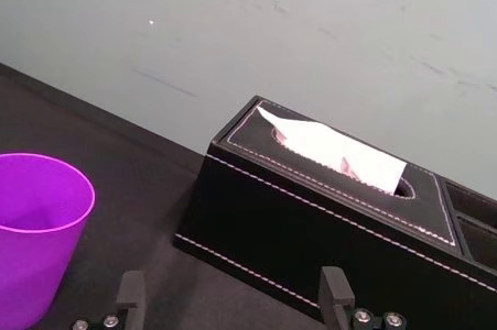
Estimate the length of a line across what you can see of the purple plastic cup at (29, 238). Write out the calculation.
Real size ≈ 9.3 cm
Edge pixels: (22, 153), (37, 321)
Size in the image = √((37 - 22)² + (321 - 153)²) = 169 px
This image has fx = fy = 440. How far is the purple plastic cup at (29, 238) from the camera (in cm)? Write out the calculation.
Depth = focal length × real size / size in the image = 440 × 9.3 / 169 = 24.2 cm
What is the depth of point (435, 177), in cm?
36.3
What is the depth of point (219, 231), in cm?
31.2
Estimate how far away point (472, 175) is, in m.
0.630
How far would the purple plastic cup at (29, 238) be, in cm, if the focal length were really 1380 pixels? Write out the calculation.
Depth = focal length × real size / size in the image = 1380 × 9.3 / 169 = 75.9 cm
